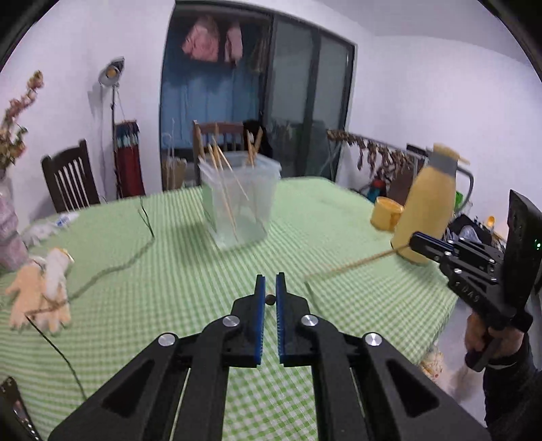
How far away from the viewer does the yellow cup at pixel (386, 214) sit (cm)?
About 57.2 centimetres.
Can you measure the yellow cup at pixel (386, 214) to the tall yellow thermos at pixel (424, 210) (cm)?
About 17.2 centimetres.
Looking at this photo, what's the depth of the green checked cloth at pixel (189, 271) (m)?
Depth: 0.382 metres.
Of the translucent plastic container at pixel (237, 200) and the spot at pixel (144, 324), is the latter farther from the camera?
Nope.
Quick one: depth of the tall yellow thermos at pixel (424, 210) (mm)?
The camera is 401 millimetres from the tall yellow thermos at pixel (424, 210).
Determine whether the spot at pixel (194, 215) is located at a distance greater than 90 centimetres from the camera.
Nope.
